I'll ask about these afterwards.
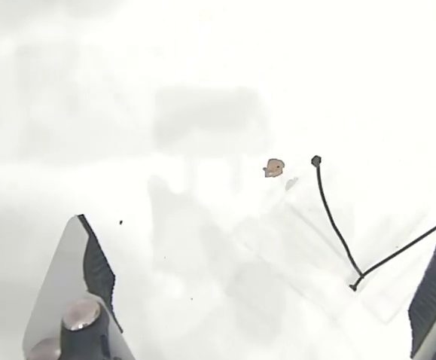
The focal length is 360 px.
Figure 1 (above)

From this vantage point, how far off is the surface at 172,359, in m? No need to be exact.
approx. 0.23m
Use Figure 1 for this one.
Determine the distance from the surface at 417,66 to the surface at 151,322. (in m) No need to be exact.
approx. 0.24m
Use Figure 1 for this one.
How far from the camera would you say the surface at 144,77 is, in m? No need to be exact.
approx. 0.24m
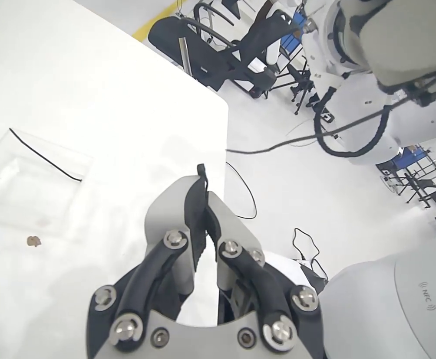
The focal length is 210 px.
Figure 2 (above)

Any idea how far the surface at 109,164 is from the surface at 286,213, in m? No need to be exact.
approx. 1.72m
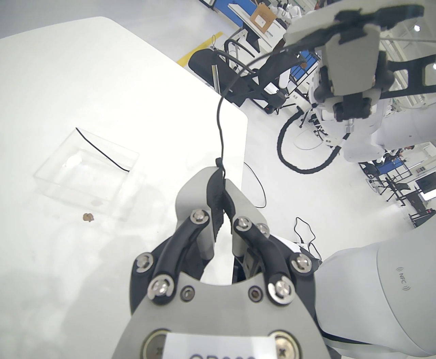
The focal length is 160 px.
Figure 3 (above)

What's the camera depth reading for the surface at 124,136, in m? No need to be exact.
approx. 0.31m
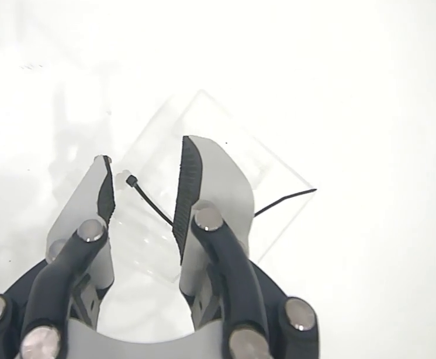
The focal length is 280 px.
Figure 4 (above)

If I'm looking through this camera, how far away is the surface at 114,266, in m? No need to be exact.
approx. 0.20m
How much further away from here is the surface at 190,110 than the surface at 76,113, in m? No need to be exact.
approx. 0.03m
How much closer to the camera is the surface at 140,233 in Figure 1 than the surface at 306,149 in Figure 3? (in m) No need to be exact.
2.57m
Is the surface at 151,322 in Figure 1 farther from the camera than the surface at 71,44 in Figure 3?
no
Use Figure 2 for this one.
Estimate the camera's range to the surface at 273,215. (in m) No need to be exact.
approx. 1.71m
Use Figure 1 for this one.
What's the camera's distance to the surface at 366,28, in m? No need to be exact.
approx. 0.24m
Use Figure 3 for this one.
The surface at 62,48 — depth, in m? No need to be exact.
approx. 0.32m
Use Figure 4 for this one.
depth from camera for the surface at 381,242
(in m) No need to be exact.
approx. 0.29m
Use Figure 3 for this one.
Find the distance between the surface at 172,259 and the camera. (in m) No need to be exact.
approx. 0.07m
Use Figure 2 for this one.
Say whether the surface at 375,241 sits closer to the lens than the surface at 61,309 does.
no
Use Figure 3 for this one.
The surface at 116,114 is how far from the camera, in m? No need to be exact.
approx. 0.32m
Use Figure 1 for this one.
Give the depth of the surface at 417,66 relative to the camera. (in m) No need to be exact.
approx. 0.24m
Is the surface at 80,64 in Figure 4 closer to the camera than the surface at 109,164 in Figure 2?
yes
